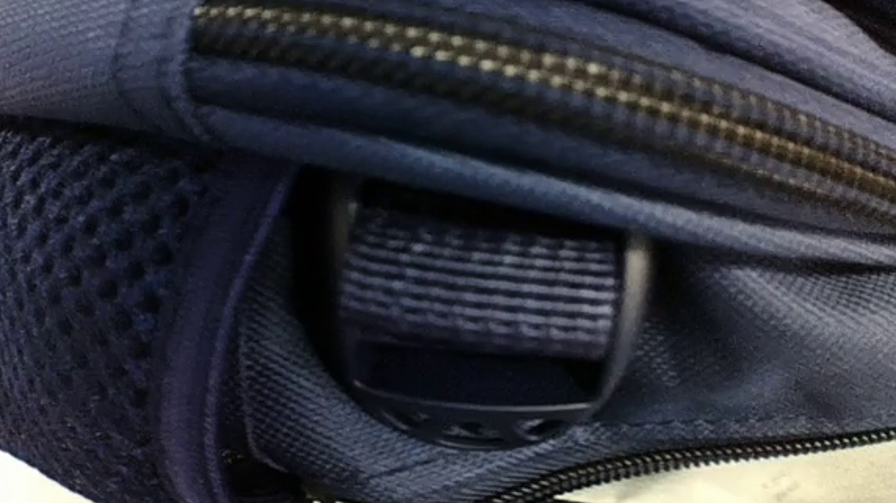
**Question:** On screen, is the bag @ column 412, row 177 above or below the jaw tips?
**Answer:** Above.

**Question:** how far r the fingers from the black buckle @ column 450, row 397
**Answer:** 2.0 in.

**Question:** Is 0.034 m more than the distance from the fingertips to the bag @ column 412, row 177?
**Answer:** No.

